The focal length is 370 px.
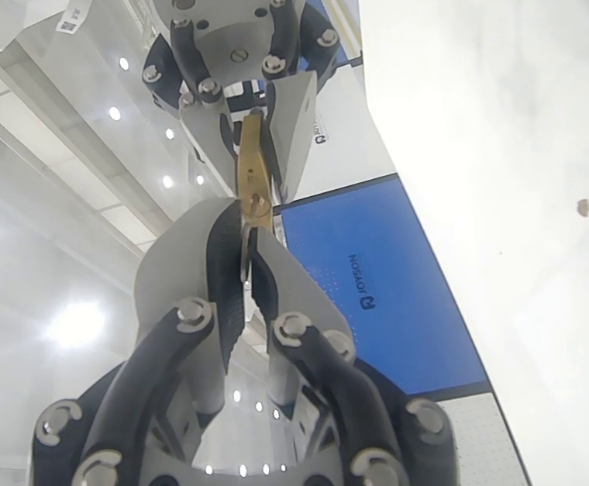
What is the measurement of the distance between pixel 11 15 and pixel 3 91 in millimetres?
700

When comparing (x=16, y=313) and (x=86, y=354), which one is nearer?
(x=16, y=313)

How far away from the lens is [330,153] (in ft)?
9.85

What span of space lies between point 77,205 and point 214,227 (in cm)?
518.1

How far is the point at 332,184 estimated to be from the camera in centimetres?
286.3

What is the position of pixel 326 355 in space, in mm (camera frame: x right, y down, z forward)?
(7, 25, 85)

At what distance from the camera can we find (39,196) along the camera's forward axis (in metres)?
3.93

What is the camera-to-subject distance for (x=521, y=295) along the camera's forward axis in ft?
1.21

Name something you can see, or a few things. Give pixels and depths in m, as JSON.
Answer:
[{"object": "small brass padlock", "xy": [253, 167], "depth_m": 0.146}, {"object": "thin silver metal key", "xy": [249, 264], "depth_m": 0.127}]

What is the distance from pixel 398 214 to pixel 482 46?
2.34m

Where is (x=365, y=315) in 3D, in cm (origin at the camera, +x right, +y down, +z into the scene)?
(42.7, 44.1, 231.1)

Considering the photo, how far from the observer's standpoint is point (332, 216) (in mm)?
2698

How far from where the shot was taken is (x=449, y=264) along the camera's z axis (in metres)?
0.56

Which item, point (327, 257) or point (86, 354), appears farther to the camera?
point (86, 354)

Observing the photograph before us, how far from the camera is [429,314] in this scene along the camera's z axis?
2239mm

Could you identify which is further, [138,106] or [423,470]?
[138,106]

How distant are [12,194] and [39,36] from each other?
73.21 inches

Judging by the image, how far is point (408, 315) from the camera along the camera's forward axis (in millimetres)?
2261
